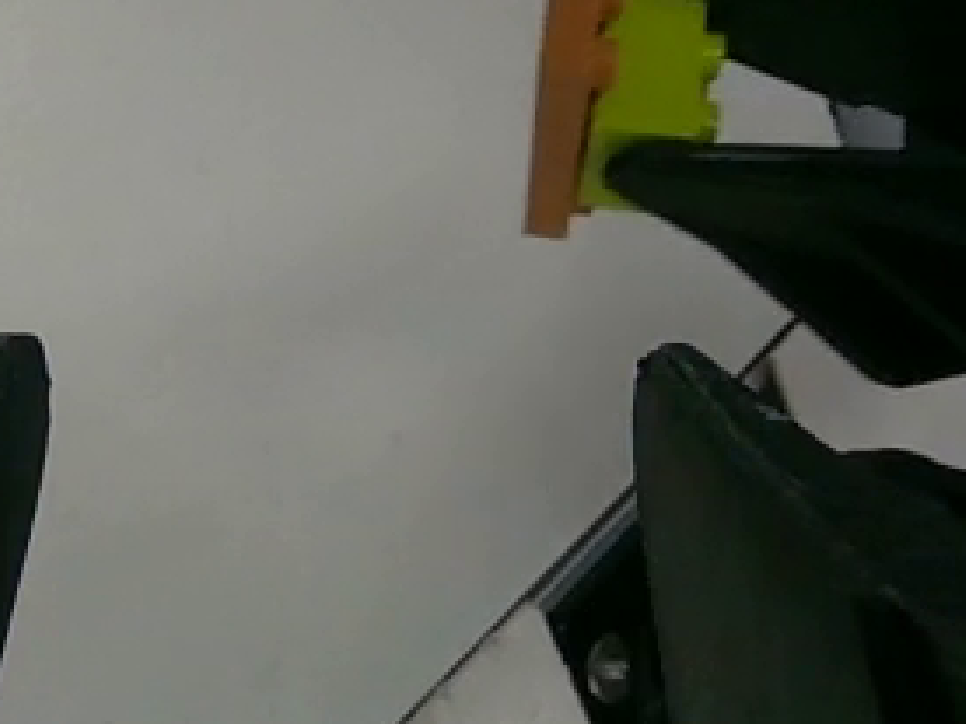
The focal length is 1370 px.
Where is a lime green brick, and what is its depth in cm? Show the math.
Location: (663, 47)
Endpoints: (602, 96), (719, 118)
Span in the image = √((719 − 602)² + (118 − 96)²) = 119 px
True span ≈ 2.2 cm
Distance = focal length × true span / span in the image = 1370 × 2.2 / 119 = 25.3 cm
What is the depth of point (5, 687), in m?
0.41
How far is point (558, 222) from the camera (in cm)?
26.7
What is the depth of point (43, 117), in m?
0.44
